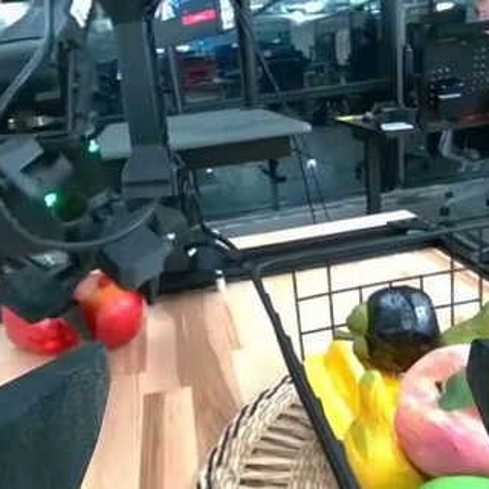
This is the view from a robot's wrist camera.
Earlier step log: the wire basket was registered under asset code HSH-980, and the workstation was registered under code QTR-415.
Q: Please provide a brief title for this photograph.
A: Robot workspace with artificial produce
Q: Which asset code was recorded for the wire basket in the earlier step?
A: The wire basket was registered under asset code HSH-980.
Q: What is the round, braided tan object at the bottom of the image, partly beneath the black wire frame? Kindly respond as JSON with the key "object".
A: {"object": "woven wicker basket or tray"}
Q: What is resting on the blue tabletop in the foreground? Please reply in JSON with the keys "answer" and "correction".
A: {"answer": "red fruit, a woven item and a wire basket", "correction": "The tabletop is light wood, not blue."}
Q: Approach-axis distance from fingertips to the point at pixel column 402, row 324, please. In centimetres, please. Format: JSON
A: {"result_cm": 20.3}
